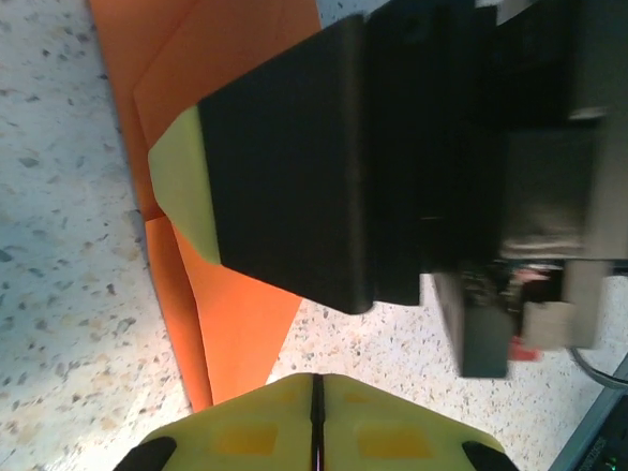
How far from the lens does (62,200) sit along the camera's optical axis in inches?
4.72

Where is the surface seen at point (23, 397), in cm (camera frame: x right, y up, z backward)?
(-8.0, -4.5, -11.3)

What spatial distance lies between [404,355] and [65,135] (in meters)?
0.171

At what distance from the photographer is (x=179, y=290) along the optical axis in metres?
0.139

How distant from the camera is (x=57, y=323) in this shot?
0.388 ft

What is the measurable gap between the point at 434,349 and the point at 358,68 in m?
0.182

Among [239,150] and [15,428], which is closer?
[239,150]

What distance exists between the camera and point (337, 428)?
0.215 ft

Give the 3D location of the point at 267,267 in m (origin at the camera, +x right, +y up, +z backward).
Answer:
(-0.010, -0.007, -0.091)

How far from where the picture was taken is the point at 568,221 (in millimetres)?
58

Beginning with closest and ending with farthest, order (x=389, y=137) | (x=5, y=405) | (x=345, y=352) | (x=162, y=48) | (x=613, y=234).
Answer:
(x=613, y=234) → (x=389, y=137) → (x=5, y=405) → (x=162, y=48) → (x=345, y=352)

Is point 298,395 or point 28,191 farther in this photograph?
point 28,191

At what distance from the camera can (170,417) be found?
13.7 centimetres

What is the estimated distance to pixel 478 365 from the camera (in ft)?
0.237

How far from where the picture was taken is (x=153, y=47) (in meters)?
0.136

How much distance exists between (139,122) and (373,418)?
0.113m

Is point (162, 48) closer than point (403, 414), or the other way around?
point (403, 414)

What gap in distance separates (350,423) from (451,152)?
5.2 cm

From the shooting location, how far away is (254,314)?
0.156 m

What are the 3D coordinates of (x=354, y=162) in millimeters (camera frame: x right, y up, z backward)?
(8, 14, -79)

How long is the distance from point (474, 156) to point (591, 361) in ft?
1.210

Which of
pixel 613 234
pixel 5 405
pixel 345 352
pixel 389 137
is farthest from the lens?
pixel 345 352
